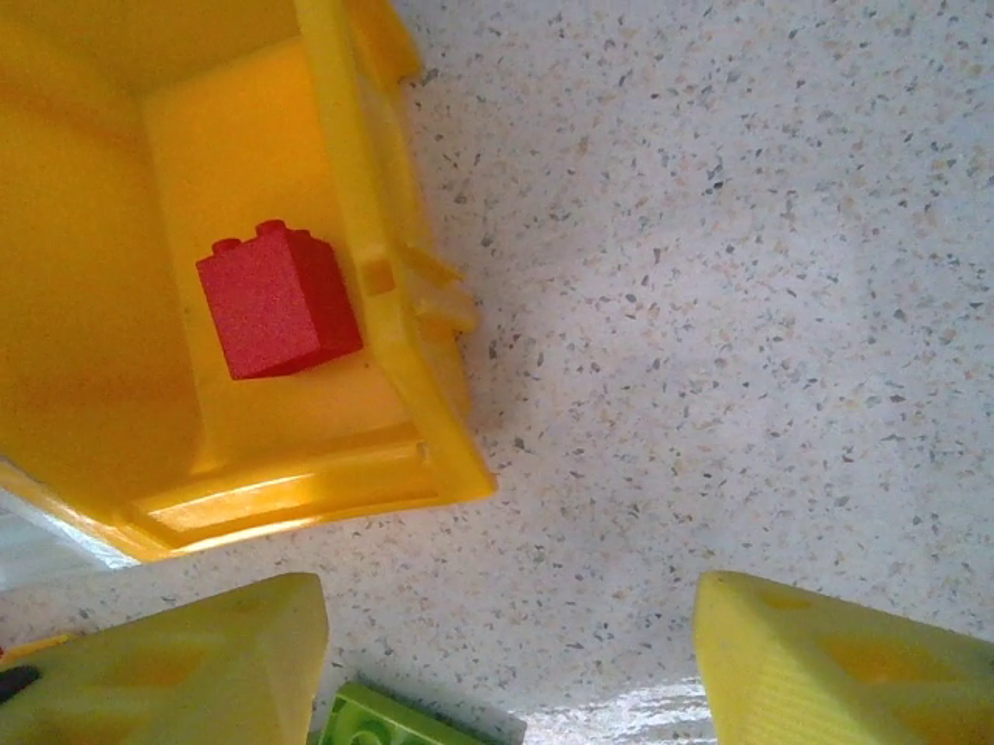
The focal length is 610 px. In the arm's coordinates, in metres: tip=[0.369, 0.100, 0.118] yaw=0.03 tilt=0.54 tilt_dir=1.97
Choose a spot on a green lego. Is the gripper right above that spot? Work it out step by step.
Green lego: pixel (367, 717)
Where the gripper would land: (574, 497)
Offset right in the image ≈ -0.069 m
Offset up in the image ≈ -0.075 m
Image right, in the arm's axes = (cos(yaw), sin(yaw)) = (cos(0.03), sin(0.03)) = (1.000, 0.030)
Image up, in the arm's axes = (-sin(yaw), cos(yaw)) = (-0.030, 1.000)
Move = offset right × image right + offset up × image up = -0.069 × (1.000, 0.030) + (-0.075) × (-0.030, 1.000) = (-0.067, -0.077) m
Target = tip + move = (0.369, 0.100) + (-0.067, -0.077) = (0.302, 0.023) m
Length of the move = √((-0.067)² + (-0.077)²) = 0.102 m
Lined up (within 0.02 m)? 0.102 ≥ 0.02, so no
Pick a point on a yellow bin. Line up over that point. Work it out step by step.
Yellow bin: pixel (166, 124)
Where the gripper would land: (574, 497)
Offset right in the image ≈ -0.147 m
Offset up in the image ≈ 0.135 m
Image right, in the arm's axes = (cos(yaw), sin(yaw)) = (cos(0.03), sin(0.03)) = (1.000, 0.030)
Image up, in the arm's axes = (-sin(yaw), cos(yaw)) = (-0.030, 1.000)
Move = offset right × image right + offset up × image up = -0.147 × (1.000, 0.030) + 0.135 × (-0.030, 1.000) = (-0.151, 0.131) m
Target = tip + move = (0.369, 0.100) + (-0.151, 0.131) = (0.218, 0.231) m
Length of the move = √((-0.151)² + 0.131²) = 0.200 m
Lined up to begin with (within 0.02 m)? 0.200 ≥ 0.02, so no
